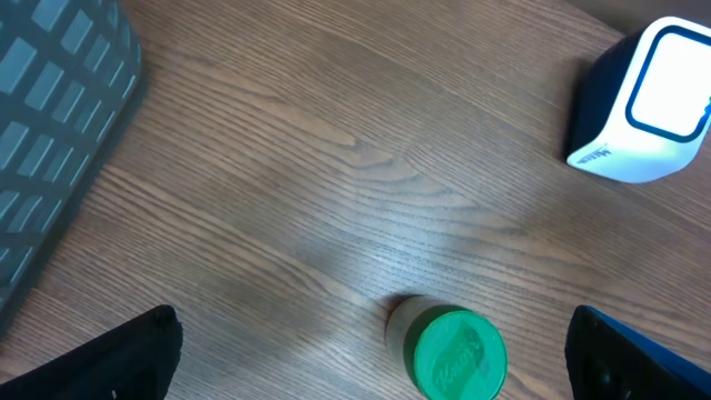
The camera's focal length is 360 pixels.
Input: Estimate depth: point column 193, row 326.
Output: roughly 29.3 centimeters
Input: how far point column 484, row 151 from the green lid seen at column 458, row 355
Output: roughly 19.8 centimeters
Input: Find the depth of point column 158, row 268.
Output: roughly 29.6 centimeters
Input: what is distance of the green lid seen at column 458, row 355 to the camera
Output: roughly 23.5 centimeters
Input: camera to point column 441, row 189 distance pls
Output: roughly 34.0 centimeters
